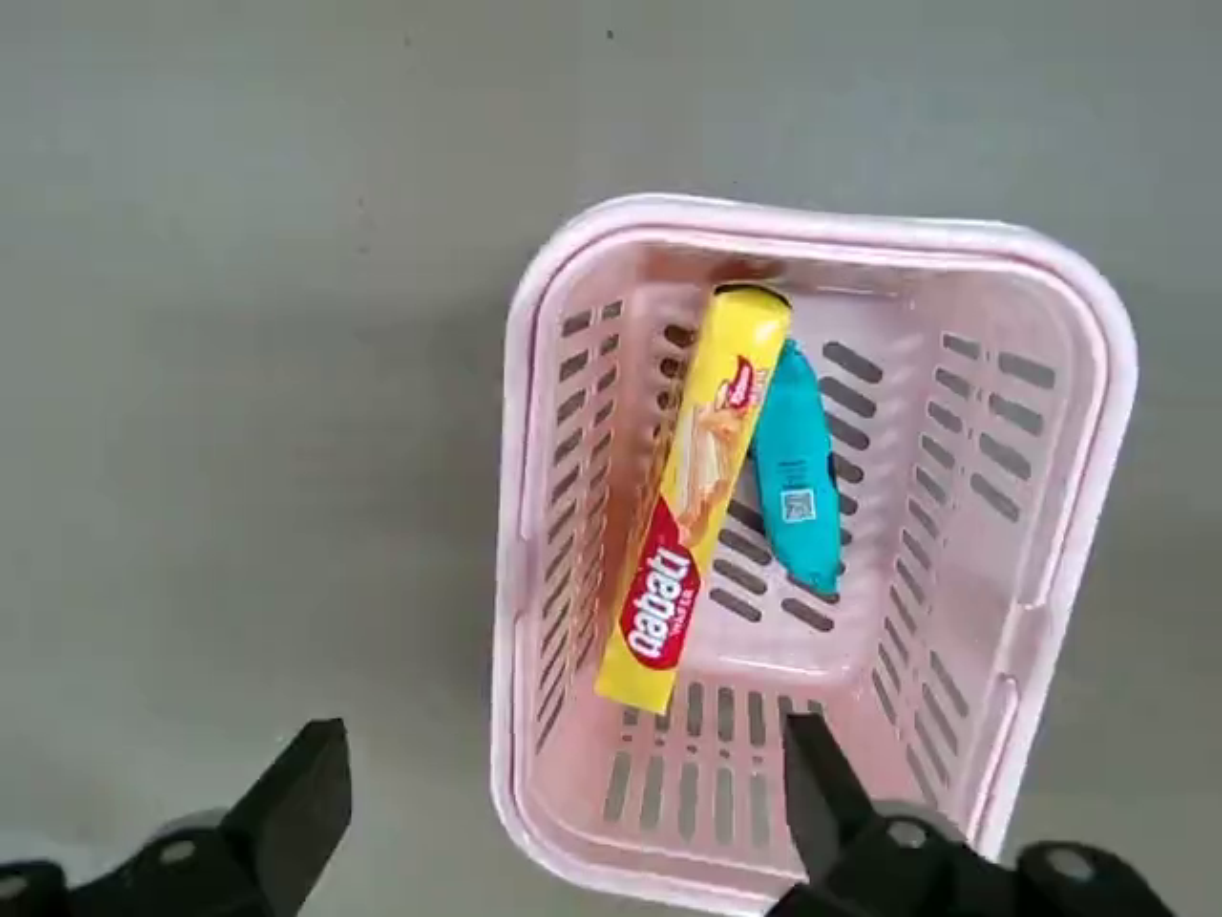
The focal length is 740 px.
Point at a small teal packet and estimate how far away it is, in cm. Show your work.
Location: (799, 501)
Edge pixels: (756, 474), (831, 464)
Apparent size = √((831 - 756)² + (474 - 464)²) = 76 px
True size ≈ 3.6 cm
Distance = focal length · true size / apparent size = 740 · 3.6 / 76 = 35.1 cm
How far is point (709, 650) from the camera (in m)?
0.438
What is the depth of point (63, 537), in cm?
48.1
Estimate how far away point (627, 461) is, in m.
0.405
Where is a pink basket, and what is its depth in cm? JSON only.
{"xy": [974, 352], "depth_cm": 31.3}
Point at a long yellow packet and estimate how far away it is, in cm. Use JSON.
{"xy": [745, 325], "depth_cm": 29.1}
